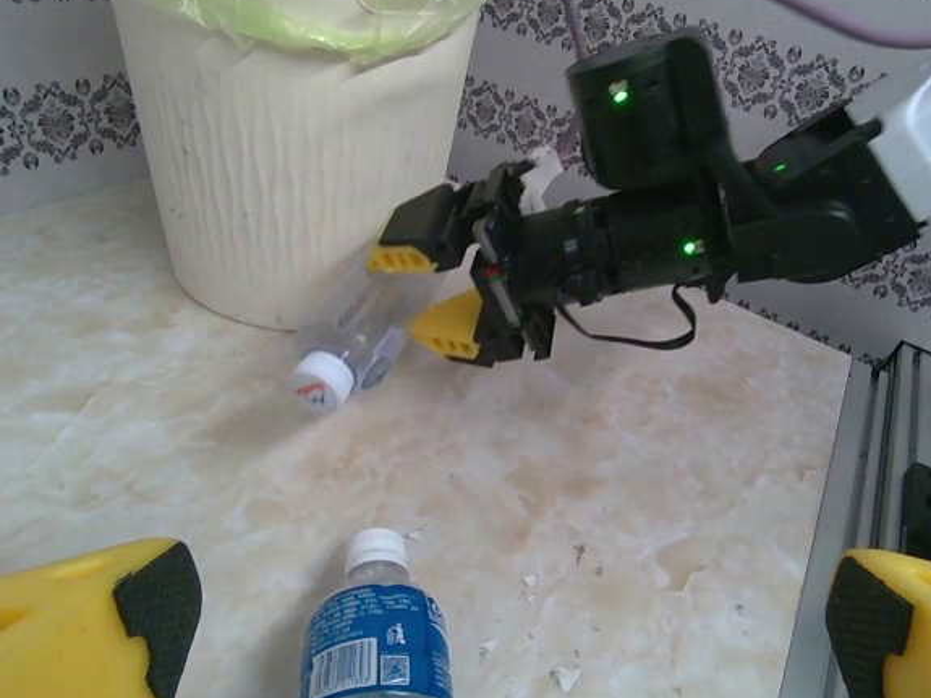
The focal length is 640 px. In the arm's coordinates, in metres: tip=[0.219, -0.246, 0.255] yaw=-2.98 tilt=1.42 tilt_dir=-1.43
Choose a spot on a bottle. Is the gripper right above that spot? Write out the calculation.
Bottle: pixel (376, 658)
Where the gripper would land: below the image
Offset right in the image ≈ -0.023 m
Offset up in the image ≈ 0.079 m
Image right, in the arm's axes = (cos(yaw), sin(yaw)) = (cos(-2.98), sin(-2.98)) = (-0.987, -0.161)
Image up, in the arm's axes = (-sin(yaw), cos(yaw)) = (0.161, -0.987)
Move = offset right · image right + offset up · image up = -0.023 · (-0.987, -0.161) + 0.079 · (0.161, -0.987) = (0.035, -0.074) m
New position = tip + move = (0.219, -0.246) + (0.035, -0.074) = (0.254, -0.320) m
Distance to move = √(0.035² + (-0.074)²) = 0.082 m
Lined up (within 0.02 m)? 0.082 ≥ 0.02, so no
